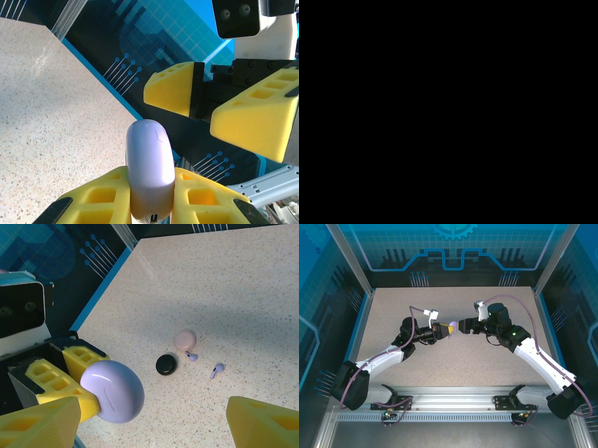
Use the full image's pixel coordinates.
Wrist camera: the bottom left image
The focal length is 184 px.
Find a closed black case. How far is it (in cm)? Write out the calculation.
Pixel: (166, 363)
Endpoints: (158, 372), (174, 357)
Size in the image = sqrt((174 - 158)^2 + (372 - 357)^2) = 22 px
Actual size: about 4.9 cm
Distance from the camera = focal length * actual size / size in the image = 184 * 4.9 / 22 = 41.0 cm
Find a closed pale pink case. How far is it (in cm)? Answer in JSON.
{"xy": [185, 338], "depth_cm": 41.2}
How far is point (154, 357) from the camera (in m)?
0.453
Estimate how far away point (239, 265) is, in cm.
45.3
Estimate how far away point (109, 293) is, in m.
0.697
